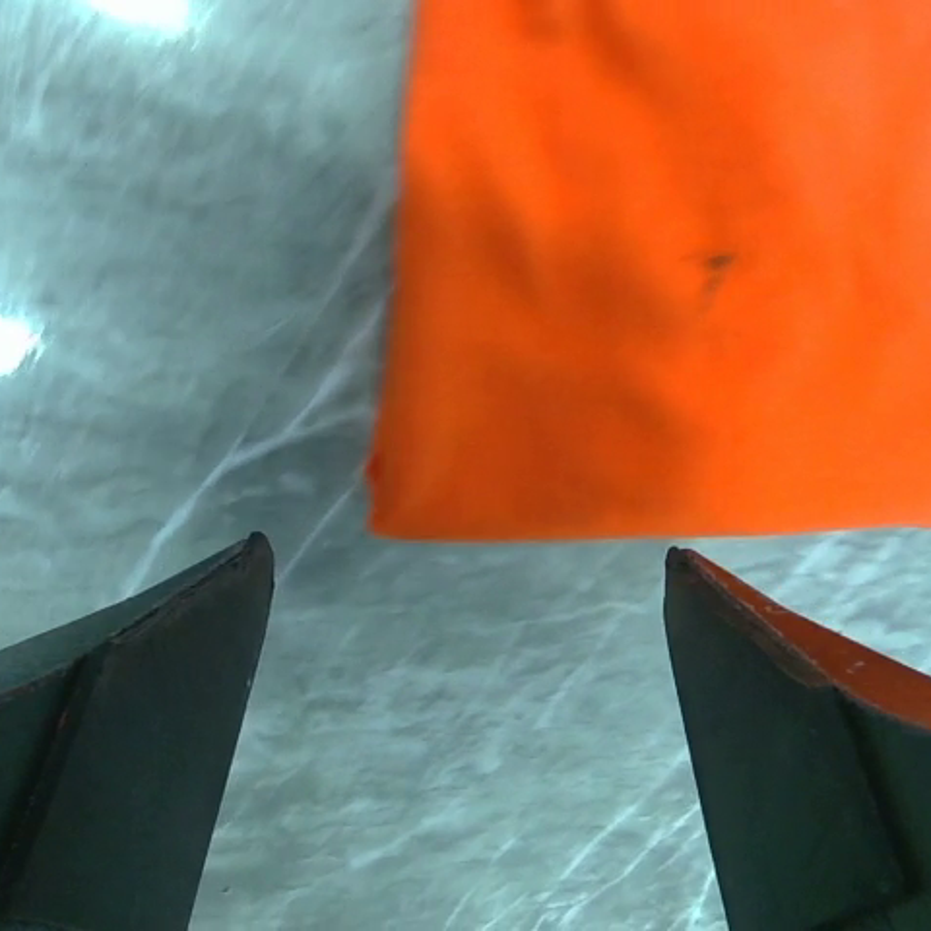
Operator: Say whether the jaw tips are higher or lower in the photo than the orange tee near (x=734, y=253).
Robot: Lower
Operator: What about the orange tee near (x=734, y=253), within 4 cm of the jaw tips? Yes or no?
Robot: No
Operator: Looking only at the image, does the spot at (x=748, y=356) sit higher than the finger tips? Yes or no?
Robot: Yes
